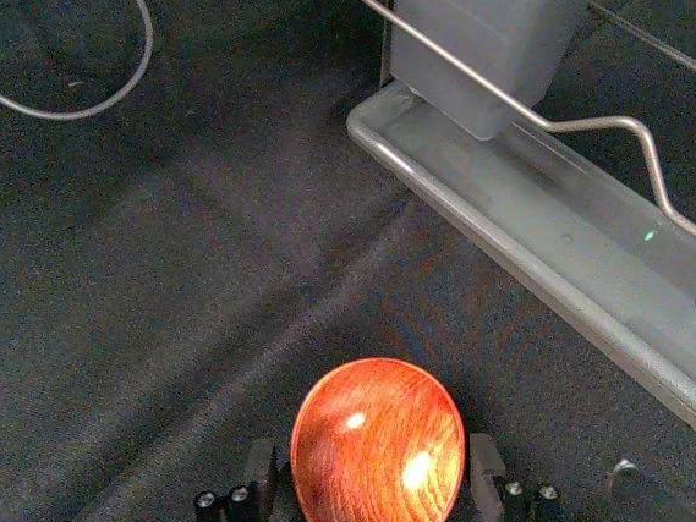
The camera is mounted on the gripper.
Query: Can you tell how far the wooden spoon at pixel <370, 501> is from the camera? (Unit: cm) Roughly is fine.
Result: 16 cm.
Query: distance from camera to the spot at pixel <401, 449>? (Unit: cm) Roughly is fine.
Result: 17 cm.
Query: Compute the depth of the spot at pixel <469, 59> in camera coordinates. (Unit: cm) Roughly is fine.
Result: 18 cm.
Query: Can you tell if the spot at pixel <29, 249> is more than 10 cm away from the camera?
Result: Yep.
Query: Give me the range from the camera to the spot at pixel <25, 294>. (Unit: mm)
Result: 210 mm.
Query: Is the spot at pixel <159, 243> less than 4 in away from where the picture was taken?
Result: Nope.
